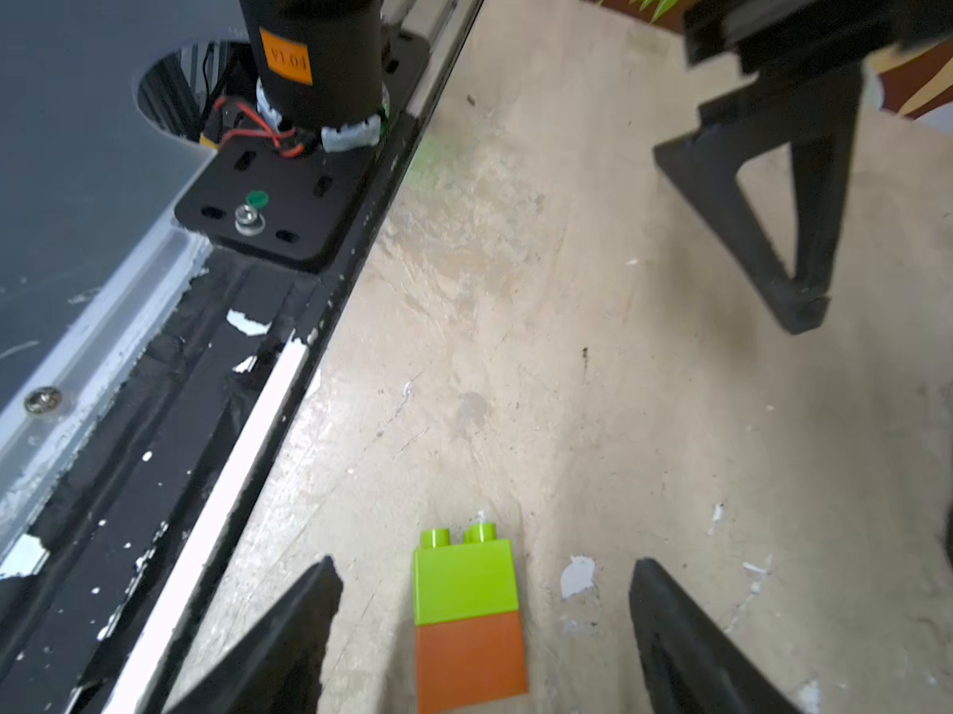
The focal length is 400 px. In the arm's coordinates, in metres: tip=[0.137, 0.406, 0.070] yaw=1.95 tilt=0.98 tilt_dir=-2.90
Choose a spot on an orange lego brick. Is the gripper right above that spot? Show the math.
Orange lego brick: at (469, 653)
Spot straight below the gripper: (460, 586)
Error right in the image: about 0.003 m
Error up in the image: about -0.016 m
Image right, in the arm's axes = (cos(yaw), sin(yaw)) = (cos(1.95), sin(1.95)) = (-0.370, 0.929)
Image up, in the arm's axes = (-sin(yaw), cos(yaw)) = (-0.929, -0.370)
Move = error right * image right + error up * image up = 0.003 * (-0.370, 0.929) + (-0.016) * (-0.929, -0.370) = (0.014, 0.009) m
Target = tip + move = (0.137, 0.406) + (0.014, 0.009) = (0.151, 0.415) m
Length of the move = sqrt(0.014^2 + 0.009^2) = 0.017 m
Lined up (within 0.02 m)? 0.017 < 0.02, so yes
